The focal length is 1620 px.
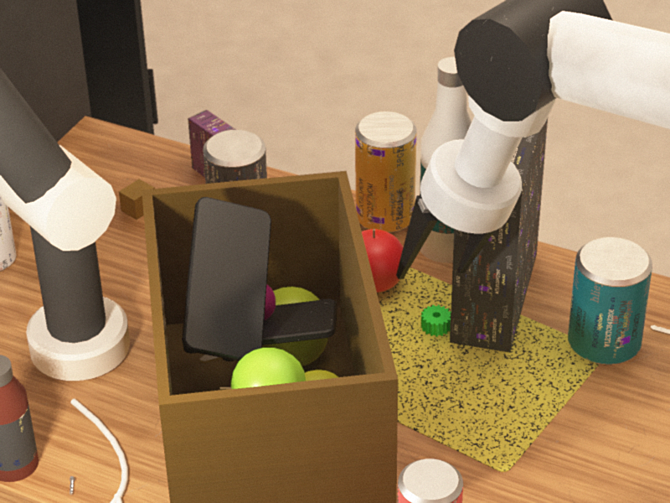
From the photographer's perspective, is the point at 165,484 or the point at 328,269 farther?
the point at 328,269

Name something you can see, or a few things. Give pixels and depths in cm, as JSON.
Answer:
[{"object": "phone", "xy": [226, 279], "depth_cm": 149.3}, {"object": "block", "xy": [133, 199], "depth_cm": 179.6}]

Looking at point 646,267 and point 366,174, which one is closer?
point 646,267

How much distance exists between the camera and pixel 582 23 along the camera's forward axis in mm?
1268

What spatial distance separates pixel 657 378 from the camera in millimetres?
1600

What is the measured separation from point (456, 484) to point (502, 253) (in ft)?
1.019

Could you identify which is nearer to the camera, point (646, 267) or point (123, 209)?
point (646, 267)

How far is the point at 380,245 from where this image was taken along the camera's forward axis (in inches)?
65.79

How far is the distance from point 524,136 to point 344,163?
205.8cm

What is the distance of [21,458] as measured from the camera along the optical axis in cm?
149.1

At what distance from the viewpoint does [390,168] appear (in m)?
1.727

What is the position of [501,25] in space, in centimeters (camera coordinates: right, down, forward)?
(13.0, -17.7, 127.2)

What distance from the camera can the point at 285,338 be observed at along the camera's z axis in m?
1.499

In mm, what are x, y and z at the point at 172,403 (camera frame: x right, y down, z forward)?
(-134, 125, 1337)

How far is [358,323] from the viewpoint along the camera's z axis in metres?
1.531

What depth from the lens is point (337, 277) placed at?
1.659 metres

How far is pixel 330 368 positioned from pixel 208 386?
4.82 inches

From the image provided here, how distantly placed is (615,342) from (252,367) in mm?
387
